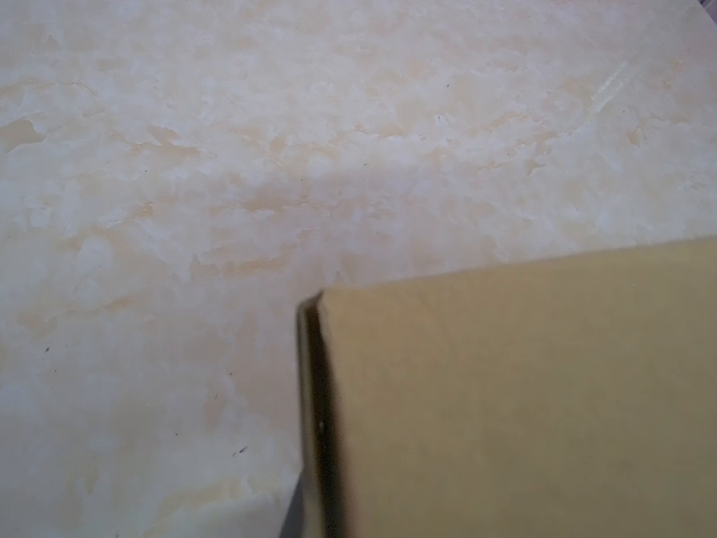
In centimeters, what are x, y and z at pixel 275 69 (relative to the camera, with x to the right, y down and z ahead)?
(-8.4, -18.7, 38.2)

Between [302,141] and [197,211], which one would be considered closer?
[197,211]

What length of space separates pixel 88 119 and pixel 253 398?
0.871 feet

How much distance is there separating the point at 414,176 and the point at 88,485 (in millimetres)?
326

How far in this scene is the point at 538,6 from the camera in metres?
0.517

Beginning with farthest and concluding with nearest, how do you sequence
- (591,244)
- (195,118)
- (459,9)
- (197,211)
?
(459,9) > (591,244) > (195,118) > (197,211)

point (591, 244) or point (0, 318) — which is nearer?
point (0, 318)

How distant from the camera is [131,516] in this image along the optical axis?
221 millimetres

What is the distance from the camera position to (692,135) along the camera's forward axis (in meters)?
0.472

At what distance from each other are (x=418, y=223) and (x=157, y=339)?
0.739 feet

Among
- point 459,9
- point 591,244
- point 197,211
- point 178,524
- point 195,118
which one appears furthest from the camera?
point 459,9

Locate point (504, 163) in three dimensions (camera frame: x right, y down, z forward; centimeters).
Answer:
(14.2, -9.7, 39.5)

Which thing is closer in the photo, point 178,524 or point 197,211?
point 178,524

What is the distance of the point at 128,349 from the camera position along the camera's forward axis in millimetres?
255

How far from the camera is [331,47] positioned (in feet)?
1.351

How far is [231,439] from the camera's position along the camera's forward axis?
0.248 m

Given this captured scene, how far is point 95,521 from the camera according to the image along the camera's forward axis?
21.6cm

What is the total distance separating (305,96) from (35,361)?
300 mm

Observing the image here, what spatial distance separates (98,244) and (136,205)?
40 mm

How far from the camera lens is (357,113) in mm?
381

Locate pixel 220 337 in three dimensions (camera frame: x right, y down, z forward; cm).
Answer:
(-10.0, 4.6, 27.1)

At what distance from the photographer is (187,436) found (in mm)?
243

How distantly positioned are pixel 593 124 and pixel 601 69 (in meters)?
0.093
